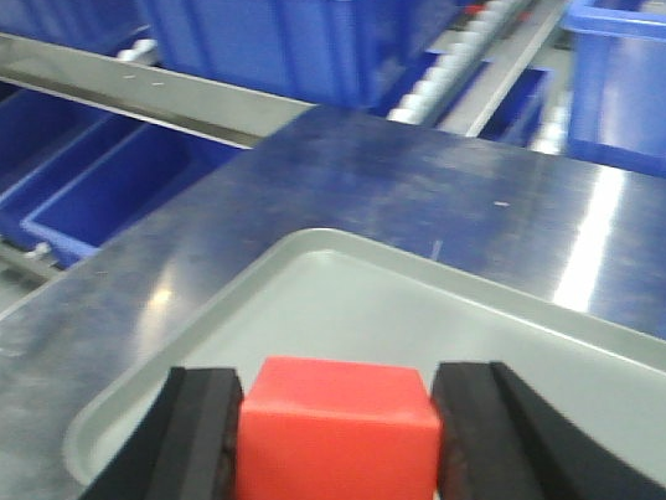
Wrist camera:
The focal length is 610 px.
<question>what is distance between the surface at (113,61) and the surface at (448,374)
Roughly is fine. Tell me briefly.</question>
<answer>Around 85 centimetres.</answer>
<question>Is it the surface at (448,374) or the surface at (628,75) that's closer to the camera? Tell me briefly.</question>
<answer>Pretty sure it's the surface at (448,374).</answer>
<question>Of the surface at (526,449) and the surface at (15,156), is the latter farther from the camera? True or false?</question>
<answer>True.</answer>
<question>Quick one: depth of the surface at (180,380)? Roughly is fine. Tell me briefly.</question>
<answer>That's 11 centimetres.</answer>
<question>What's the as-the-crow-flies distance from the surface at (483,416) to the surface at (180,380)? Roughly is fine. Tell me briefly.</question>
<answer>The distance is about 5 centimetres.</answer>
